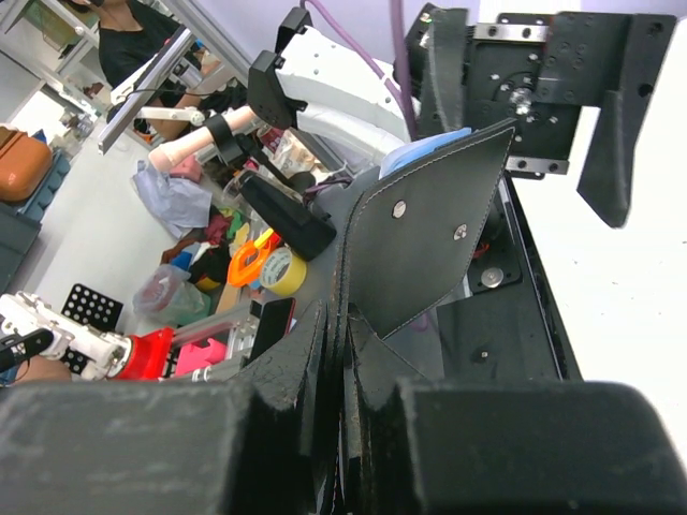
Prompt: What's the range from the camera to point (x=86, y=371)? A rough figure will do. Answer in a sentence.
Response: From the viewpoint of this photo, point (x=86, y=371) is 87 cm away.

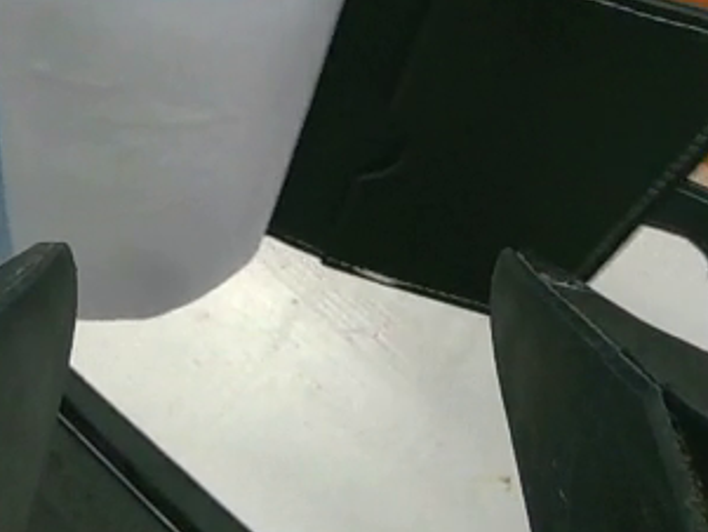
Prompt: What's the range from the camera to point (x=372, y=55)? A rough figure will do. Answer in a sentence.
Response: From the viewpoint of this photo, point (x=372, y=55) is 16 cm away.

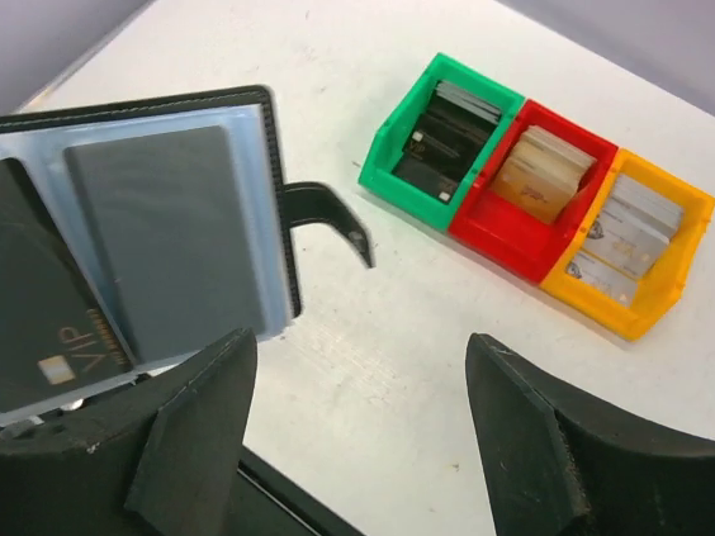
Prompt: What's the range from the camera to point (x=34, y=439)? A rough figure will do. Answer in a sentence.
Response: From the viewpoint of this photo, point (x=34, y=439) is 7 cm away.

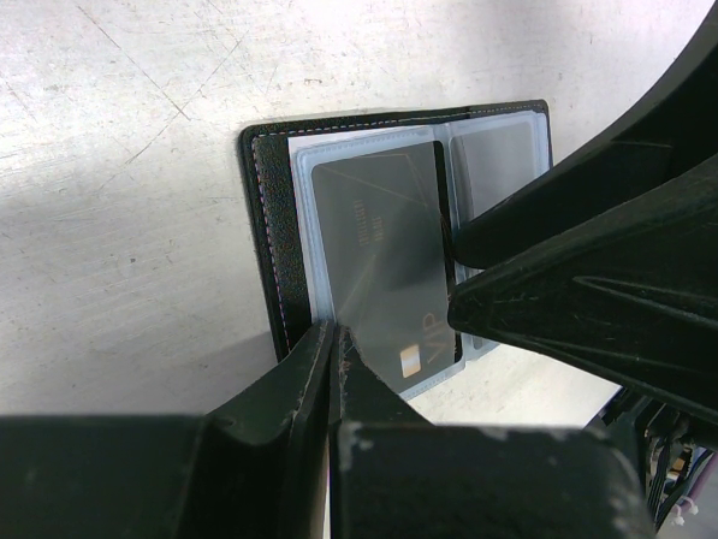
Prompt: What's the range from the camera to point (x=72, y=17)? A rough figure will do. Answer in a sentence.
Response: From the viewpoint of this photo, point (x=72, y=17) is 10 cm away.

